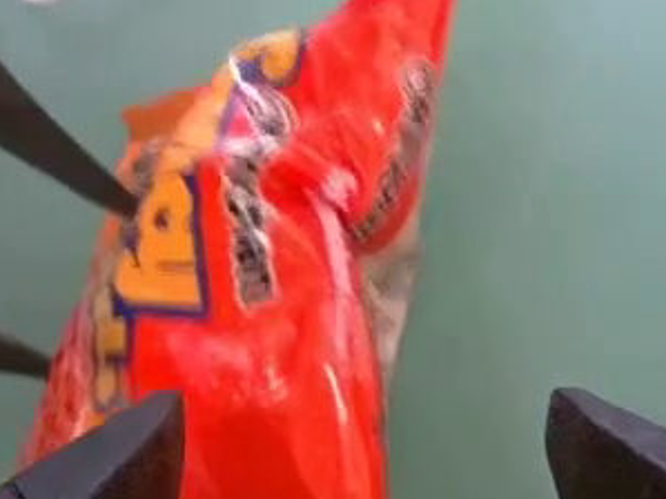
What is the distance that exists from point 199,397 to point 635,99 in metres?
0.11

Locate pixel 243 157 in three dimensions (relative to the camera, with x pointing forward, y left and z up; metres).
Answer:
(0.150, 0.018, 0.019)

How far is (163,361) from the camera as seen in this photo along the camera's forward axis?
0.460 feet

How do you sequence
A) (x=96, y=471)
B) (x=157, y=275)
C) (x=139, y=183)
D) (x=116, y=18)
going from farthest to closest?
1. (x=116, y=18)
2. (x=139, y=183)
3. (x=157, y=275)
4. (x=96, y=471)

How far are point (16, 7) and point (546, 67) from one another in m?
0.25

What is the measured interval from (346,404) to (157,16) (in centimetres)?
19.2

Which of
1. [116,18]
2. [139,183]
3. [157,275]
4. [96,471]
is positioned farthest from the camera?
[116,18]

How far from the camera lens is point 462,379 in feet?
0.48

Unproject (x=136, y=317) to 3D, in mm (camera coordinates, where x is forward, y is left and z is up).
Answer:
(149, 41, -14)

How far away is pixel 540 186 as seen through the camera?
0.16m

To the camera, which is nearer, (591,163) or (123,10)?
(591,163)

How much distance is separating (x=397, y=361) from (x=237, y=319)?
0.130 ft

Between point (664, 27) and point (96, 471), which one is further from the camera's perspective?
point (664, 27)

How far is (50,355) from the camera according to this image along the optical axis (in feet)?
0.70

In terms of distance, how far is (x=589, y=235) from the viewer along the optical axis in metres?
0.15

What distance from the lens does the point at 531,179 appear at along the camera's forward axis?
0.524 ft

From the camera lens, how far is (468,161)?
17.0 cm

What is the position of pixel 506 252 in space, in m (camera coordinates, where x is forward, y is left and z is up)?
(0.155, -0.037, -0.001)

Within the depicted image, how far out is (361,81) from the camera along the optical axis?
146 millimetres

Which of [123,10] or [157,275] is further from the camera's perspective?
[123,10]

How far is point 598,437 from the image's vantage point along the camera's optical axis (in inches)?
3.53

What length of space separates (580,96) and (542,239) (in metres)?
0.04

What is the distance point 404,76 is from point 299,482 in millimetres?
78
